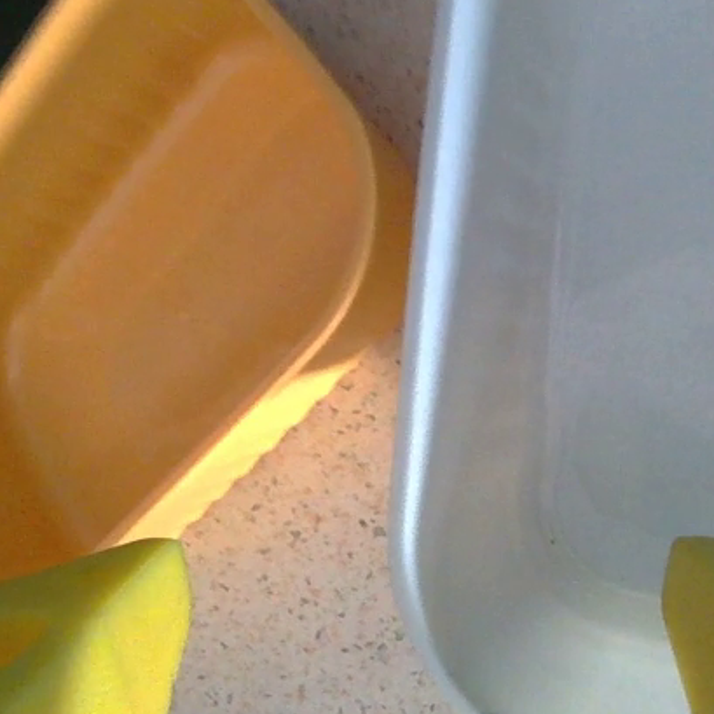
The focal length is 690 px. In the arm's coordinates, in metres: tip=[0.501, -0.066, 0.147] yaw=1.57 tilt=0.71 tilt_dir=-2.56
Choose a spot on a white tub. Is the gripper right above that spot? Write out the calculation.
White tub: pixel (688, 318)
Spot straight below the gripper: (605, 475)
Error right in the picture ≈ 0.026 m
Error up in the picture ≈ 0.046 m
Picture right, in the arm's axes = (cos(yaw), sin(yaw)) = (cos(1.57), sin(1.57)) = (0.001, 1.000)
Picture up, in the arm's axes = (-sin(yaw), cos(yaw)) = (-1.000, 0.001)
Move = error right * picture right + error up * picture up = 0.026 * (0.001, 1.000) + 0.046 * (-1.000, 0.001) = (-0.046, 0.026) m
Goal = tip + move = (0.501, -0.066) + (-0.046, 0.026) = (0.455, -0.040) m
Length of the move = sqrt((-0.046)^2 + 0.026^2) = 0.053 m
Lined up (within 0.02 m)? 0.053 >= 0.02, so no
